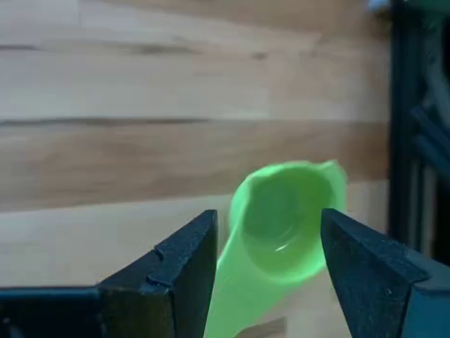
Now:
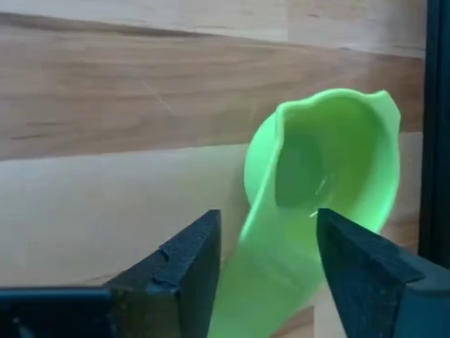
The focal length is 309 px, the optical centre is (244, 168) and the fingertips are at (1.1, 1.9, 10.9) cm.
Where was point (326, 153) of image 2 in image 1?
[295, 202]
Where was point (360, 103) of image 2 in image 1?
[310, 172]
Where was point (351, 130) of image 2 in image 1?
[312, 186]
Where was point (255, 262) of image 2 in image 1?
[229, 280]
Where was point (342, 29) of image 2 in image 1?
[315, 107]
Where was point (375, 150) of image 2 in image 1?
[326, 203]
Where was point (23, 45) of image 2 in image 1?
[87, 135]
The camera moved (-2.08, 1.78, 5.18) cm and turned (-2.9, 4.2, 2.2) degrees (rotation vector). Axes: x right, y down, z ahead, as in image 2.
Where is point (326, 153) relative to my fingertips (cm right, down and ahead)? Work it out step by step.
In image 1: (295, 202)
Lens distortion: small
With the camera's turn undone = (295, 202) rotated by (2.9, -4.2, -2.2) degrees = (273, 184)
Parallax in x = 273 - 326 = -53 px
Pixels from centre = 273 - 244 = 29 px
Depth = (focal length * move right - pixels from centre * move ahead) / parallax = (309 * (-2.08) - 29 * 5.18) / (-53) = (-642.72 - 150.22) / (-53) = -792.94 / (-53) = 15.0 cm
Right of the camera = (x - centre x) * depth / focal length = (326 - 244) * 15.0 / 309 = 4.0 cm
Down from the camera = (y - centre y) * depth / focal length = (153 - 168) * 15.0 / 309 = -0.7 cm
Offset = (right, down, depth) - fingertips = (4.0, -0.7, 15.0) - (1.1, 1.9, 10.9) = (2.9, -2.6, 4.1) cm
Between the fingers? no
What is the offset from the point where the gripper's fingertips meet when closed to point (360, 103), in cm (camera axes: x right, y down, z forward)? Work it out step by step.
In image 1: (310, 172)
Lens distortion: small
With the camera's turn undone = (310, 172) rotated by (2.9, -4.2, -2.2) degrees = (286, 154)
Parallax in x = 286 - 360 = -74 px
Pixels from centre = 286 - 244 = 42 px
Depth = (focal length * move right - pixels from centre * move ahead) / parallax = (309 * (-2.08) - 42 * 5.18) / (-74) = (-642.72 - 217.56) / (-74) = -860.28 / (-74) = 11.6 cm
Right of the camera = (x - centre x) * depth / focal length = (360 - 244) * 11.6 / 309 = 4.4 cm
Down from the camera = (y - centre y) * depth / focal length = (103 - 168) * 11.6 / 309 = -2.4 cm
Offset = (right, down, depth) - fingertips = (4.4, -2.4, 11.6) - (1.1, 1.9, 10.9) = (3.3, -4.3, 0.7) cm
Between the fingers? no
